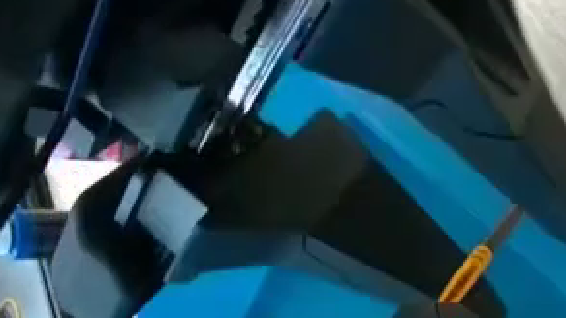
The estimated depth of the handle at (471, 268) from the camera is 14.9 cm.
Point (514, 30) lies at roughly 12.8 cm from the camera.
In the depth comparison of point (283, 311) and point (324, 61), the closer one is point (324, 61).
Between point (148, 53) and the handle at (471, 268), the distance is 8.8 cm.
